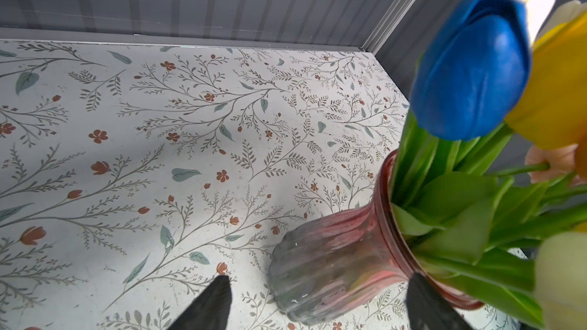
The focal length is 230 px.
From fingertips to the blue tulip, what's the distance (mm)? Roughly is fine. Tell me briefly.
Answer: Approximately 90 millimeters.
